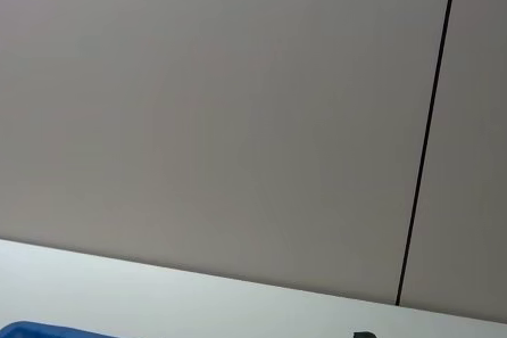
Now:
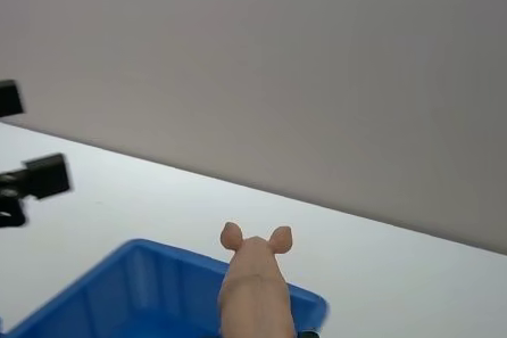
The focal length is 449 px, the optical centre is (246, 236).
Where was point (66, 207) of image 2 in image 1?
out of view
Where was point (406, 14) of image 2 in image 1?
[258, 106]
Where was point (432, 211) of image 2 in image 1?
[307, 270]
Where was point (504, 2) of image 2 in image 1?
[330, 96]
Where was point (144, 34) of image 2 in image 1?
[32, 131]
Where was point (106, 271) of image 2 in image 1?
out of view
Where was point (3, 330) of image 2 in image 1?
out of view
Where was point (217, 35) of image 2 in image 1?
[99, 130]
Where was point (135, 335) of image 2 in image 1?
out of view
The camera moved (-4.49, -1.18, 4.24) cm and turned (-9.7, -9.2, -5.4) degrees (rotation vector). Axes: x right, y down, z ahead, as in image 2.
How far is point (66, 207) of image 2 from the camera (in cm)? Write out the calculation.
Same point in image 1: out of view, so can't triangulate
Depth ≈ 54.7 cm
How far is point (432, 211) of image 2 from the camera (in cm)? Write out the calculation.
Same point in image 1: (307, 270)
Lens distortion: small
Corrected for the turn = (307, 270) rotated by (9.7, 9.2, 5.4) degrees = (383, 203)
Disparity in x = 383 − 432 = -49 px
Pixels from centre = 383 − 246 = 137 px
Depth = (focal length × move right − pixels from centre × move ahead) ÷ disparity = (449 × (-4.49) − 137 × 4.24) ÷ (-49) = (-2016.01 − 580.88) ÷ (-49) = -2596.89 ÷ (-49) = 53.0 cm
